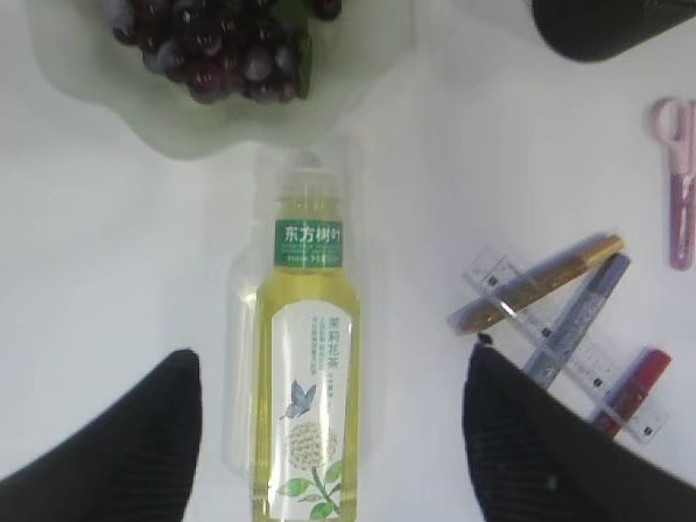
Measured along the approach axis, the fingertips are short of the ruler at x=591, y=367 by 23cm.
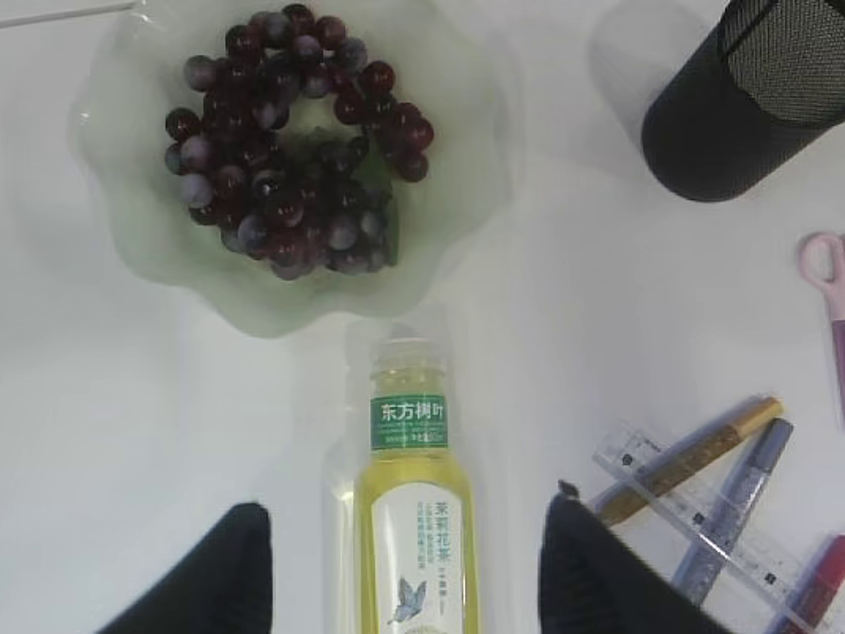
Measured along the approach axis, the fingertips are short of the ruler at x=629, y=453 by 29cm.
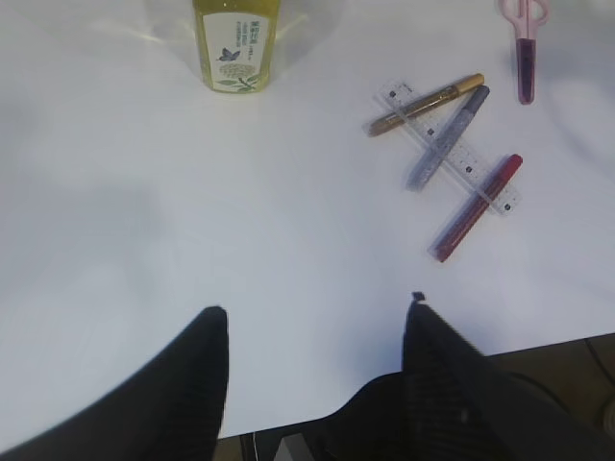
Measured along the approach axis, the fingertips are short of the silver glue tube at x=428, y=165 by 33cm.
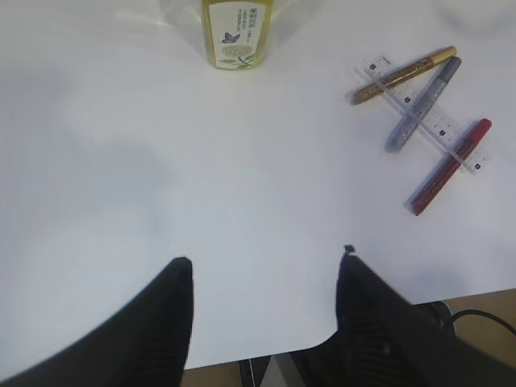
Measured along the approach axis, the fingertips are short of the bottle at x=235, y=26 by 25cm.
